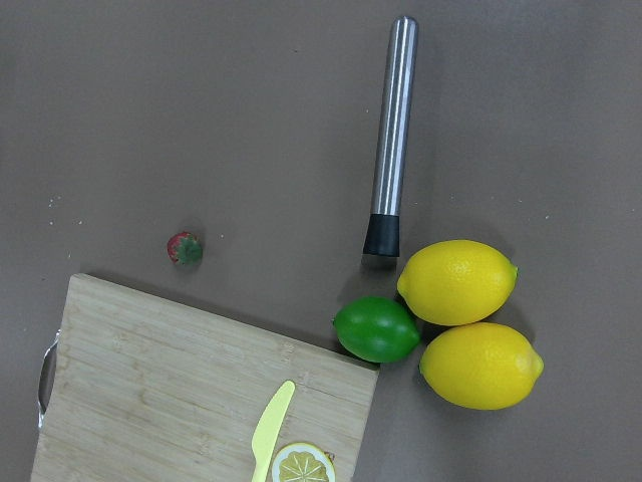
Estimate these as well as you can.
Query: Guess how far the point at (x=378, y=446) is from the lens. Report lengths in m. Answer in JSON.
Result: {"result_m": 0.418}
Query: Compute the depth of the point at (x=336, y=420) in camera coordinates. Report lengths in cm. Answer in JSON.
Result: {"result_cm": 41.1}
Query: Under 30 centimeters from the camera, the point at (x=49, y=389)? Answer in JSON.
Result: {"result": false}
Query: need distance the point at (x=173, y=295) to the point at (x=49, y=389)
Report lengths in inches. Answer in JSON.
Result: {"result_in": 7.3}
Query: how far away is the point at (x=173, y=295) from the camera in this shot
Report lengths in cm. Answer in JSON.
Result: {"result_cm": 47.0}
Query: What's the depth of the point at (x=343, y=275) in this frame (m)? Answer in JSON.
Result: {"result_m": 0.426}
